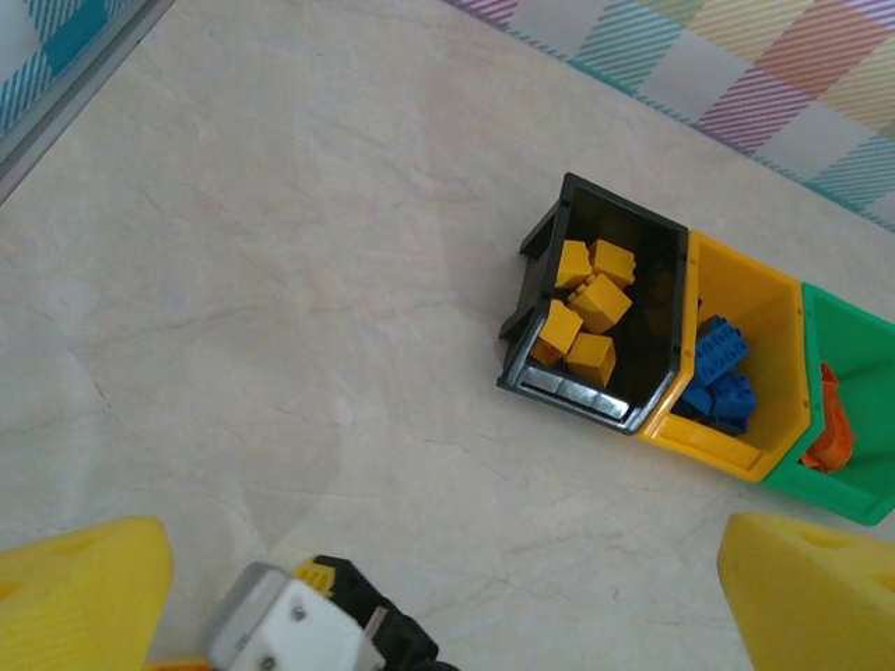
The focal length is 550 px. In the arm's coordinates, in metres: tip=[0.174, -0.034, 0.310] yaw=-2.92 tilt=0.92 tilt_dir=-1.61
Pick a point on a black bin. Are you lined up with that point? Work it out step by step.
Black bin: pixel (589, 213)
Spot straight below the gripper: (291, 575)
Gap right in the picture ≈ 0.216 m
Gap up in the picture ≈ 0.285 m
Picture right, in the arm's axes = (cos(yaw), sin(yaw)) = (cos(-2.92), sin(-2.92)) = (-0.976, -0.220)
Picture up, in the arm's axes = (-sin(yaw), cos(yaw)) = (0.220, -0.976)
Move = gap right · picture right + gap up · picture up = 0.216 · (-0.976, -0.220) + 0.285 · (0.220, -0.976) = (-0.148, -0.326) m
Goal = tip + move = (0.174, -0.034) + (-0.148, -0.326) = (0.026, -0.360) m
Length of the move = √((-0.148)² + (-0.326)²) = 0.358 m
Lined up (within 0.02 m)? 0.358 ≥ 0.02, so no
